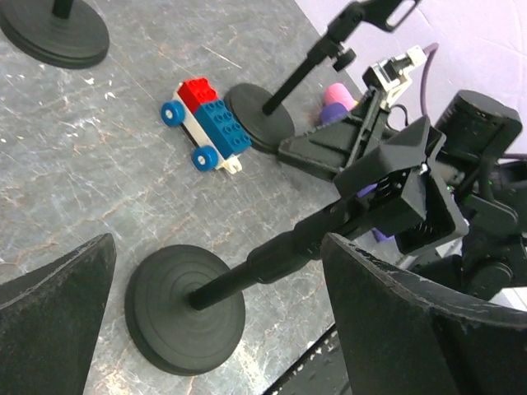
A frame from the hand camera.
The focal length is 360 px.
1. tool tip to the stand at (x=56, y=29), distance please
0.328 m
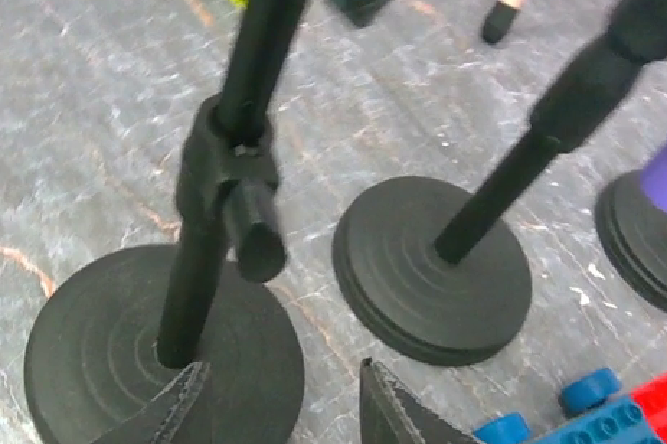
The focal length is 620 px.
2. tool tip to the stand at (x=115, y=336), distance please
0.121 m
